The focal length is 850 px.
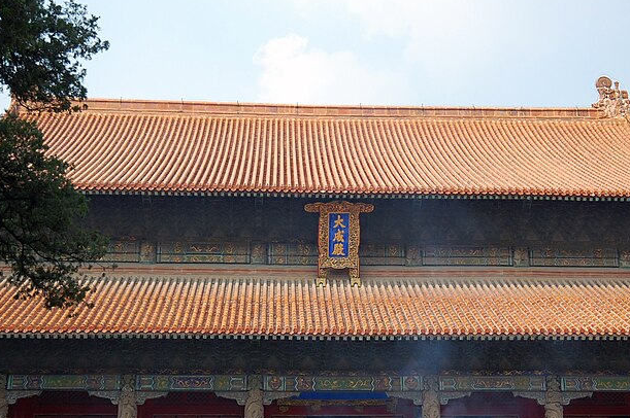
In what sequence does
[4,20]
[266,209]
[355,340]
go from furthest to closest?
[266,209] → [355,340] → [4,20]

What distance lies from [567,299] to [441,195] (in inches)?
149

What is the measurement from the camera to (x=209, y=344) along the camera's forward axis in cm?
1843

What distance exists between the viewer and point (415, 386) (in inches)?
734

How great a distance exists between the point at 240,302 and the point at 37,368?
14.9 ft

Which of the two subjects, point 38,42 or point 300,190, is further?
point 300,190

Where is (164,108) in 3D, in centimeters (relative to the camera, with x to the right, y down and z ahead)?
(-465, -311, 2631)

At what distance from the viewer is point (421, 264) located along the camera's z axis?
20787mm

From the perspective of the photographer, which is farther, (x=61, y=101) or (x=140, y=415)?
(x=140, y=415)

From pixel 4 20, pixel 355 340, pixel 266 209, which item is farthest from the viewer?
pixel 266 209

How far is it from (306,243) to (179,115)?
25.3 feet

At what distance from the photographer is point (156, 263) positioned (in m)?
20.4

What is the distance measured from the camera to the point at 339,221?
2031 cm

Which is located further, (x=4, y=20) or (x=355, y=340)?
(x=355, y=340)

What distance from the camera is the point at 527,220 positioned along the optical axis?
20.8 meters

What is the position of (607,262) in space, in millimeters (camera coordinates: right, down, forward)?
(7257, 1315, 20998)

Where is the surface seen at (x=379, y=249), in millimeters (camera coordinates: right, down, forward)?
(1601, 1001, 20919)

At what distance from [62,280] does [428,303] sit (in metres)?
9.71

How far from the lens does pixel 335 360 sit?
1885 cm

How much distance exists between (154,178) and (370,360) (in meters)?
6.75

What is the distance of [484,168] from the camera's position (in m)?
22.9

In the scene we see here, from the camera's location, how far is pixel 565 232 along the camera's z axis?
21016 millimetres

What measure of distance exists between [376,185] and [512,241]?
12.3 feet
